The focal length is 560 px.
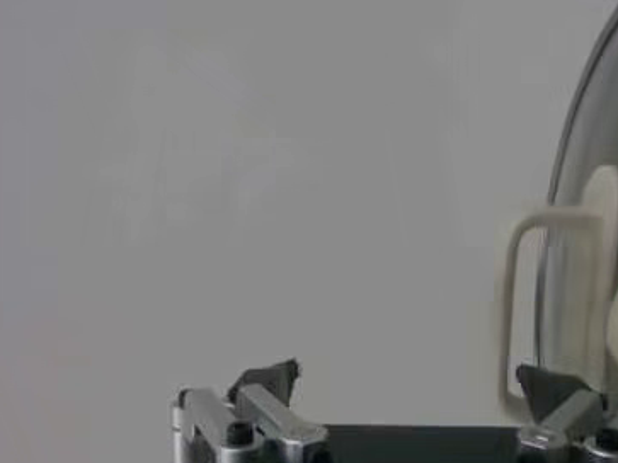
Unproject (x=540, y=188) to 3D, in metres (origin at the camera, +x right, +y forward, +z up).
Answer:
(0.218, 0.503, 0.041)

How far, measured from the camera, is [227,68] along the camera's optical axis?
1.725 ft

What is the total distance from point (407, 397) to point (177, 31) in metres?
0.396

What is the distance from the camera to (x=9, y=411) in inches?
21.61

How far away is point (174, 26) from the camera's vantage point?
0.532 metres

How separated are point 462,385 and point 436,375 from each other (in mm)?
27

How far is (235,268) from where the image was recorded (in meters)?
0.520

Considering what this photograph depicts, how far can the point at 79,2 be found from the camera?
0.540 meters

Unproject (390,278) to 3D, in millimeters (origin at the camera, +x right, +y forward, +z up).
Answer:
(76, 509, -43)

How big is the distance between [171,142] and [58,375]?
0.235 m

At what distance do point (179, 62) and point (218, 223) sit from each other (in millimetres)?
152

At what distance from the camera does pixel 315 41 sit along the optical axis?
52.0 cm

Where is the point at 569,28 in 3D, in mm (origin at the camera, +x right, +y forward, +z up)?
(247, 503, 193)

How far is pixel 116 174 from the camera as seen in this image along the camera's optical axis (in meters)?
0.536

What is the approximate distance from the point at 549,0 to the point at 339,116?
0.229 meters

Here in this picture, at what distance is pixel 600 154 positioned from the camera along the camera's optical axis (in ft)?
0.999

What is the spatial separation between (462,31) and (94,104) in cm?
34.5

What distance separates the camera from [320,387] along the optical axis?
0.517 meters
